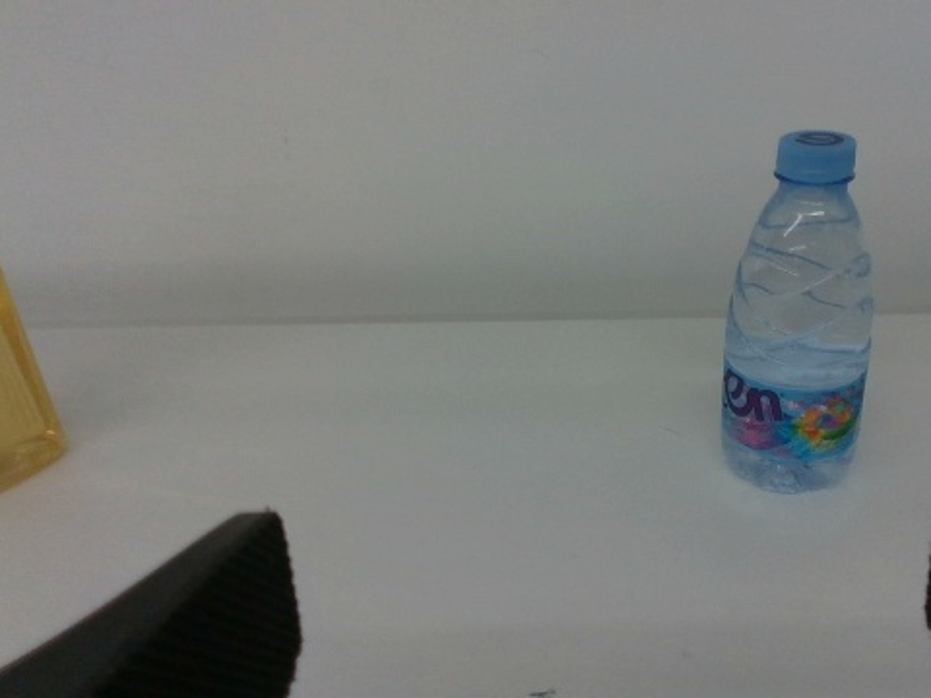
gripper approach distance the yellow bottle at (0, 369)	30.8 cm
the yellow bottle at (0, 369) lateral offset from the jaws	Left by 29.8 cm
